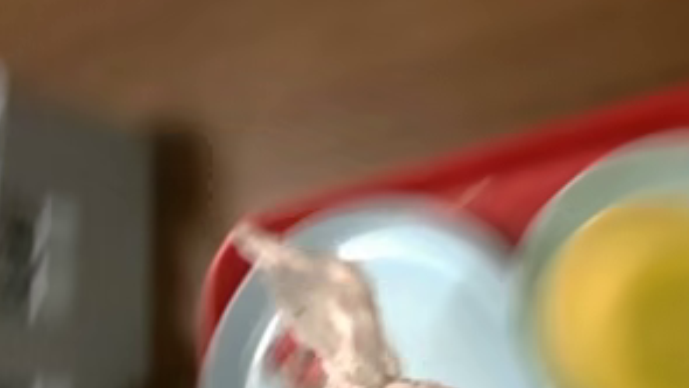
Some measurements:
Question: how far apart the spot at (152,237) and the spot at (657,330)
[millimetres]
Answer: 318

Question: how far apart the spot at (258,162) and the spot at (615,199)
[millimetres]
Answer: 221

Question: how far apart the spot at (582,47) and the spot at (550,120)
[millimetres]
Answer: 39

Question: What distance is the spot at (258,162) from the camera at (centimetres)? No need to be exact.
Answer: 44

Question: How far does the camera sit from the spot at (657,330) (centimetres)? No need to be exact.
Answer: 23

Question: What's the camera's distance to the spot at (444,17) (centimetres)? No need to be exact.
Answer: 40

